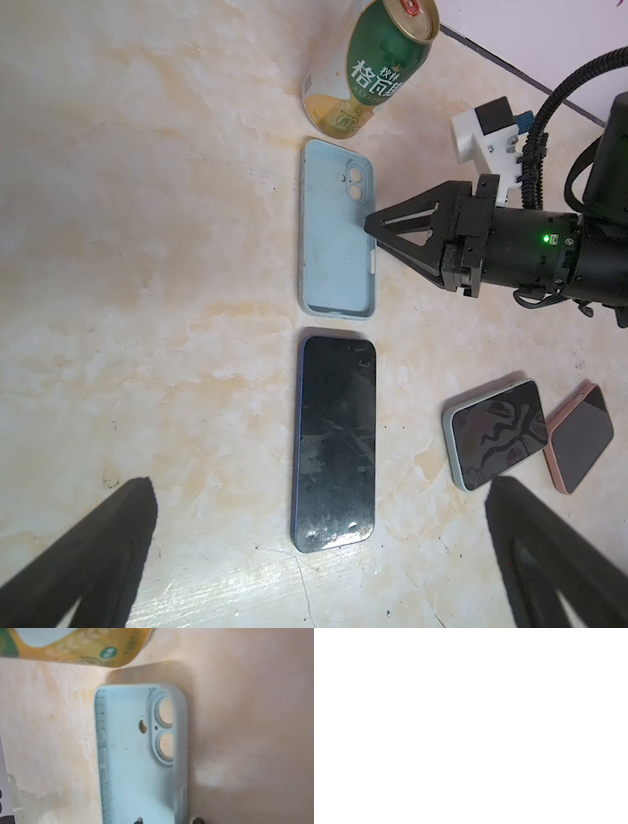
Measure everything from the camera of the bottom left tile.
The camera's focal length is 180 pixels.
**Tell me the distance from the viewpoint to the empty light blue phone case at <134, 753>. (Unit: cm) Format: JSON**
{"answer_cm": 12.2}

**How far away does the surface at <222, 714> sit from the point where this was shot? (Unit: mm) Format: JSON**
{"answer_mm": 80}

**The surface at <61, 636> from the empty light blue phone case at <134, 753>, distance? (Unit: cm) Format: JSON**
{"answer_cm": 7.4}

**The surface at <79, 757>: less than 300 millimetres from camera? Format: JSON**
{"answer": true}

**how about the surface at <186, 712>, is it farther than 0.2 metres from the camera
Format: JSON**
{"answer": false}

